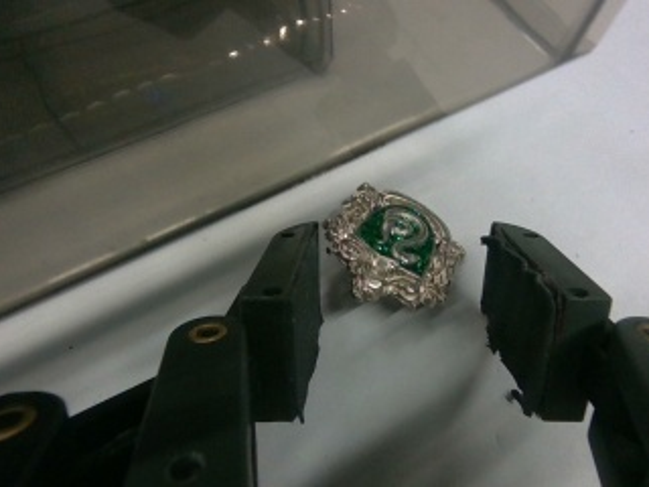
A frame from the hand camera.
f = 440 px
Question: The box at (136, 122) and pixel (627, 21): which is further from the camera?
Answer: pixel (627, 21)

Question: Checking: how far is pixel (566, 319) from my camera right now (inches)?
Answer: 2.6 in

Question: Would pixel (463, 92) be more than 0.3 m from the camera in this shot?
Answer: no

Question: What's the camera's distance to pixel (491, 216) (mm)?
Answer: 123 mm

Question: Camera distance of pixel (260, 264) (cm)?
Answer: 8.1 cm

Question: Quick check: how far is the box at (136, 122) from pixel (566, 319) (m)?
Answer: 0.124 m

